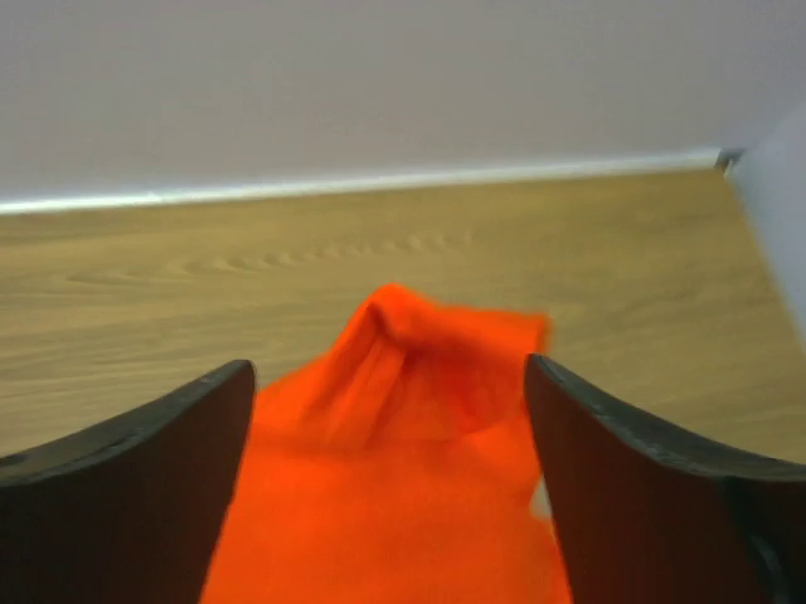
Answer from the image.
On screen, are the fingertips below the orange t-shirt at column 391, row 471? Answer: No.
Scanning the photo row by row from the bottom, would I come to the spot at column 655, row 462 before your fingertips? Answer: Yes.
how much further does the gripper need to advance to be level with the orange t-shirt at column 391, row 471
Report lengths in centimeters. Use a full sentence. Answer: Along where the gripper points, the separation between its tips and the orange t-shirt at column 391, row 471 is 5.2 centimeters.
